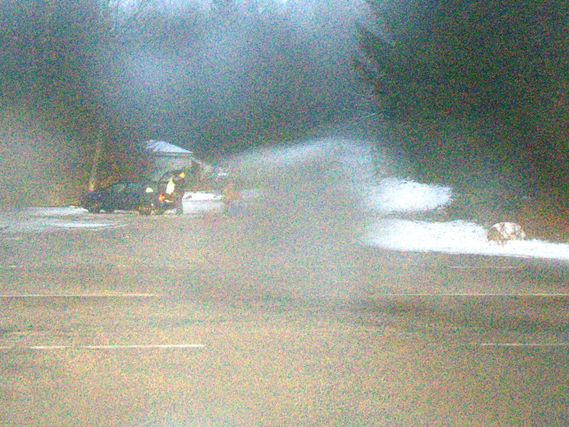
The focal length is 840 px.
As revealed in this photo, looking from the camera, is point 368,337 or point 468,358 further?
point 368,337

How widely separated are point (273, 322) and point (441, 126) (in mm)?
26715

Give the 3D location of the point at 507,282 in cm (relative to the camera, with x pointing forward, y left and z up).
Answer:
(1295, -333, -98)

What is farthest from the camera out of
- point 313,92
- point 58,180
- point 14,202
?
point 313,92

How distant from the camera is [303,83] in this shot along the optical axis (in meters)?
67.4

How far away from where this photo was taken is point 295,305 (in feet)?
33.4

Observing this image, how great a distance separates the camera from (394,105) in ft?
128

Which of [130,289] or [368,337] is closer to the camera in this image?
[368,337]

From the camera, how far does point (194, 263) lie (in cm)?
1519

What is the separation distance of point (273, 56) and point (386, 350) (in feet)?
200

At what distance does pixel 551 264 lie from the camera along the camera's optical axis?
52.2 ft

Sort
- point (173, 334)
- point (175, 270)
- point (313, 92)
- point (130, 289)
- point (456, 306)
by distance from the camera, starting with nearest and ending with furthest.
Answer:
point (173, 334) < point (456, 306) < point (130, 289) < point (175, 270) < point (313, 92)

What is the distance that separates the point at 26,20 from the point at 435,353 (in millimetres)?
27970

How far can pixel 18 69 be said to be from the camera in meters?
36.5

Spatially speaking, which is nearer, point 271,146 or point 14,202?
point 14,202

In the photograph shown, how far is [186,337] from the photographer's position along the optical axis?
8109 millimetres

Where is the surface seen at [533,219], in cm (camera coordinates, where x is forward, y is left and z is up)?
(2345, -676, -15)

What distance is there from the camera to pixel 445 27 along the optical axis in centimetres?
3585

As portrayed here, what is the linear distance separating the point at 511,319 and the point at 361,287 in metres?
2.85

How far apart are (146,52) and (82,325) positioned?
36519 millimetres

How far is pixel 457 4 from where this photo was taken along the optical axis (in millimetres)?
36790

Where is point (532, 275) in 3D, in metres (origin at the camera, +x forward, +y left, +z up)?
(14.25, -4.07, -0.96)

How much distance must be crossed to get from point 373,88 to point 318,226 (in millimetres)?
11230
